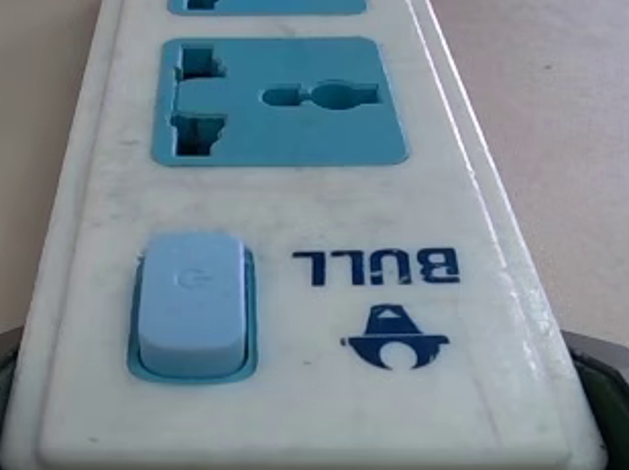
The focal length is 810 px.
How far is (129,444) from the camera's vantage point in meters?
0.071

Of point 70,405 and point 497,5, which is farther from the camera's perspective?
point 497,5

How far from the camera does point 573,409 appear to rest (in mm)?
79

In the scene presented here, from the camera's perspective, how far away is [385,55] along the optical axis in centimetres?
12.6

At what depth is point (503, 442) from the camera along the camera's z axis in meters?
0.076

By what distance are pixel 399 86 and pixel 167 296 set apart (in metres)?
0.055

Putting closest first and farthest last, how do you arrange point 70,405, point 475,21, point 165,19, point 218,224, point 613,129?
point 70,405 < point 218,224 < point 165,19 < point 613,129 < point 475,21

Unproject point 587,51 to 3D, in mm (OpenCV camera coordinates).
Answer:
(68, -46, 216)

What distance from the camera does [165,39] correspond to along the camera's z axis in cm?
12.6

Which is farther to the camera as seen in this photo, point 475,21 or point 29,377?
point 475,21

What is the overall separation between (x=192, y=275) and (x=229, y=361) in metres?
0.011

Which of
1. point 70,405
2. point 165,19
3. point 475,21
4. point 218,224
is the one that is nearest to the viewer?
point 70,405

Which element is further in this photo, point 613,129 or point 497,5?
point 497,5

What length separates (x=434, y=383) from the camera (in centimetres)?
8.0

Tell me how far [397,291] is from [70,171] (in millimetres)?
45

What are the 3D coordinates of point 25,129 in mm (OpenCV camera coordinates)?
(-61, -23, 164)

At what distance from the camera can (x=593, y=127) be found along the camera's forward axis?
0.189 m

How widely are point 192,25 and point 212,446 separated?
0.260ft

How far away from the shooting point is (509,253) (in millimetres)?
94

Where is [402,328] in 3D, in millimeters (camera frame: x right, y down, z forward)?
(9, 10, 84)

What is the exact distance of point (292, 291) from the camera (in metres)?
0.087

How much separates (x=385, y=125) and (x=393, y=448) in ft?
0.166
